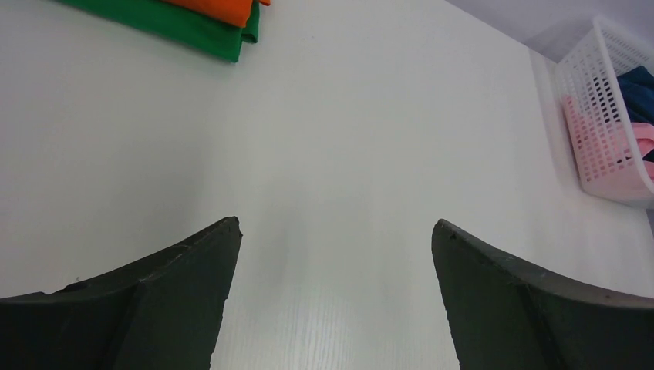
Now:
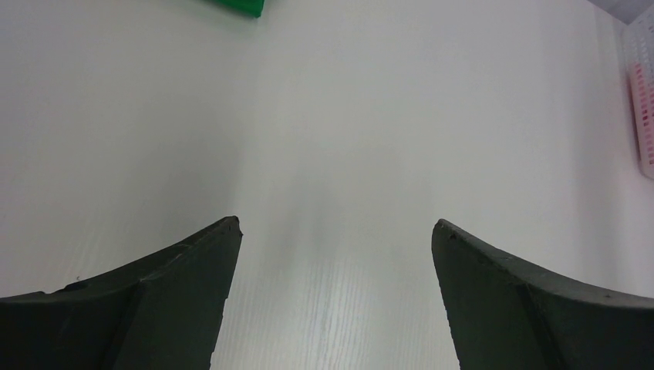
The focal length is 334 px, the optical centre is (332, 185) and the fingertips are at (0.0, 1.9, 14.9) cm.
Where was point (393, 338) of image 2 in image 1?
[370, 350]
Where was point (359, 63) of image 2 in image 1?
[327, 99]
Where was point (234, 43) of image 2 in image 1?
[213, 84]
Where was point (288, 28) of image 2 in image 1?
[262, 71]
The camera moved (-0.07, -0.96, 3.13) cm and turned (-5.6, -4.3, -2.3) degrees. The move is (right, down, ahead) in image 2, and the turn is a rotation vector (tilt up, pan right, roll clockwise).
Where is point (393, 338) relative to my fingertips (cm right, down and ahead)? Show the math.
Match in image 1: (370, 350)
Lens distortion: small
With the camera's turn undone = (370, 350) rotated by (5.6, 4.3, 2.3) degrees = (388, 314)
Shift in y = 314 − 338 = -24 px
Pixels from centre = 314 − 185 = 129 px
Depth = (focal length × move down − pixels from centre × move ahead) ÷ shift = (334 × (-0.96) − 129 × 3.13) ÷ (-24) = (-320.64 − 403.77) ÷ (-24) = -724.41 ÷ (-24) = 30.2 cm
Right of the camera = (x − centre x) × depth ÷ focal length = (393 − 332) × 30.2 ÷ 334 = 5.5 cm
Down from the camera = (y − centre y) × depth ÷ focal length = (338 − 185) × 30.2 ÷ 334 = 13.8 cm
Offset = (right, down, depth) − fingertips = (5.5, 13.8, 30.2) − (0.0, 1.9, 14.9) = (5.5, 11.9, 15.3) cm
Between the fingers? no
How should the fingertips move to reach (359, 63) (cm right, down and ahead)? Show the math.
Match in image 1: (327, 99)
Lens distortion: small
With the camera's turn undone = (327, 99) rotated by (5.6, 4.3, 2.3) degrees = (357, 63)
Shift in x = 357 − 359 = -2 px, too small to triangulate
Depth ≈ 35.8 cm
Right of the camera = (x − centre x) × depth ÷ focal length = (359 − 332) × 35.8 ÷ 334 = 2.9 cm
Down from the camera = (y − centre y) × depth ÷ focal length = (63 − 185) × 35.8 ÷ 334 = -13.1 cm
Offset = (right, down, depth) − fingertips = (2.9, -13.1, 35.8) − (0.0, 1.9, 14.9) = (2.9, -15.0, 20.9) cm
Between the fingers? no
